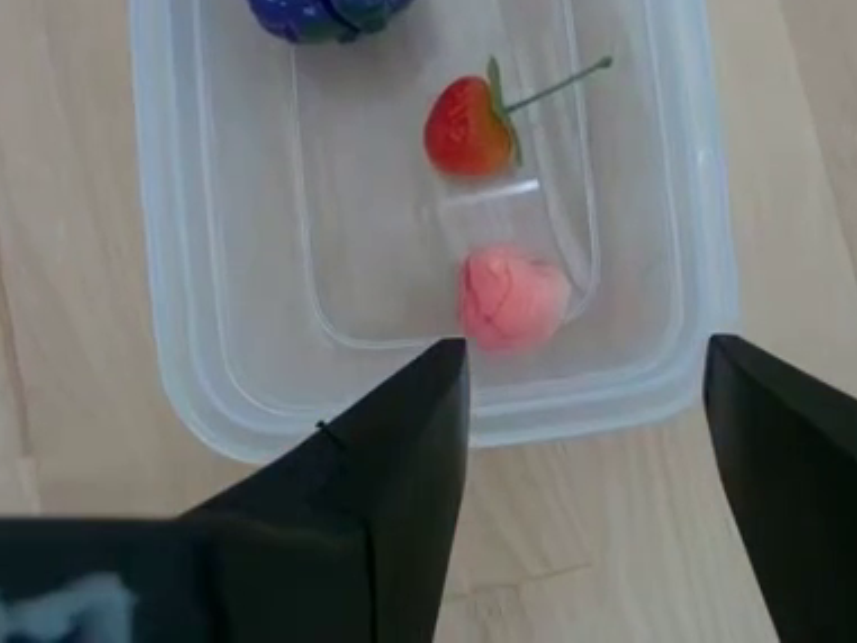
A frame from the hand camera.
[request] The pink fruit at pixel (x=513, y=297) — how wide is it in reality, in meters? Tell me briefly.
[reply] My estimate is 0.027m.
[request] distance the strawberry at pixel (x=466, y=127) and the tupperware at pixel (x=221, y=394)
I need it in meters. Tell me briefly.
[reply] 0.098m or so.
